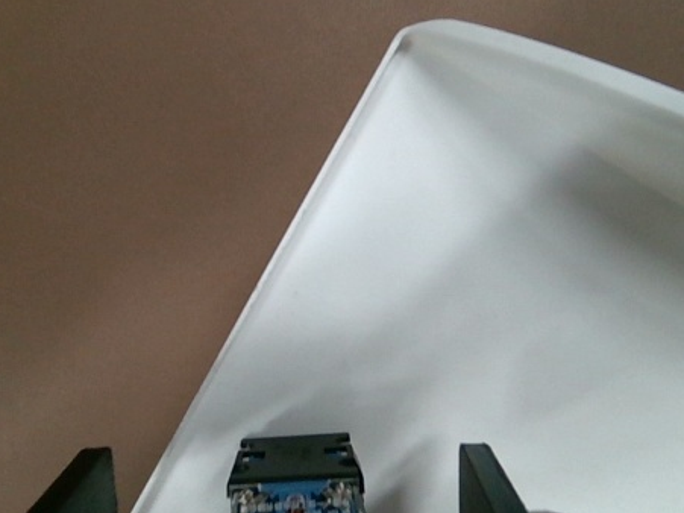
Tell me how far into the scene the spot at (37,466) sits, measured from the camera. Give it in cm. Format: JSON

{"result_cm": 32.4}

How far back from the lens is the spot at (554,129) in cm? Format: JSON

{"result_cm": 20.8}

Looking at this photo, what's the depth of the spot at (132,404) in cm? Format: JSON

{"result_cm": 32.2}

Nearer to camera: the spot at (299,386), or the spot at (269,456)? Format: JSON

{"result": "spot at (269,456)"}

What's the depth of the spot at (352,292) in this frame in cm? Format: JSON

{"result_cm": 23.6}

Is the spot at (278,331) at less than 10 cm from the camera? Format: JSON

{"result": false}

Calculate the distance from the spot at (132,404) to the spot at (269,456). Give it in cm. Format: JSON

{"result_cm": 16.6}

